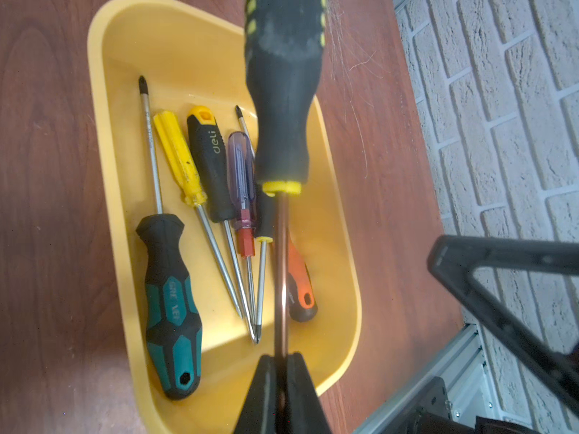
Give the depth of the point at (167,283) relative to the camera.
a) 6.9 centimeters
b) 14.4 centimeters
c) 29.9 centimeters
b) 14.4 centimeters
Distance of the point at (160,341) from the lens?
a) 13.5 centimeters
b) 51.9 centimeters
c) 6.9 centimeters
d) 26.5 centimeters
a) 13.5 centimeters
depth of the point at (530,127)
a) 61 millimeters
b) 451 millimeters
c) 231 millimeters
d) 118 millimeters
b) 451 millimeters
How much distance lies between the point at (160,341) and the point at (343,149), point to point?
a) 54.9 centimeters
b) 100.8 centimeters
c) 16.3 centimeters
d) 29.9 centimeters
d) 29.9 centimeters
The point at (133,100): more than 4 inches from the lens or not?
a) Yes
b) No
a) Yes
